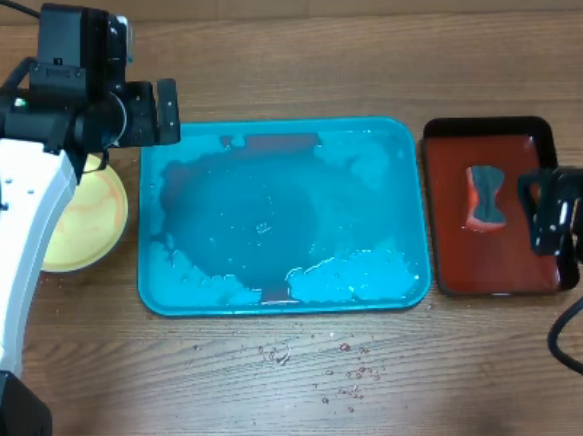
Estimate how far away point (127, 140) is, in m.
0.698
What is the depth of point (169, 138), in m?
0.711
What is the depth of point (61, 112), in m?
0.517
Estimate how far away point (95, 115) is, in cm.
55.5
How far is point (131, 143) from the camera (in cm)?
69.8
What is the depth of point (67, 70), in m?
0.567
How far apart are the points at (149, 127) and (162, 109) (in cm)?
2.8
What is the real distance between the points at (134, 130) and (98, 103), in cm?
8.5
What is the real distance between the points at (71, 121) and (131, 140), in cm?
17.9
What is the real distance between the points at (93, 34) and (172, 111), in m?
0.141
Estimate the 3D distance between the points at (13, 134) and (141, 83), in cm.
20.6
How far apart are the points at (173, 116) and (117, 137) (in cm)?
7.0
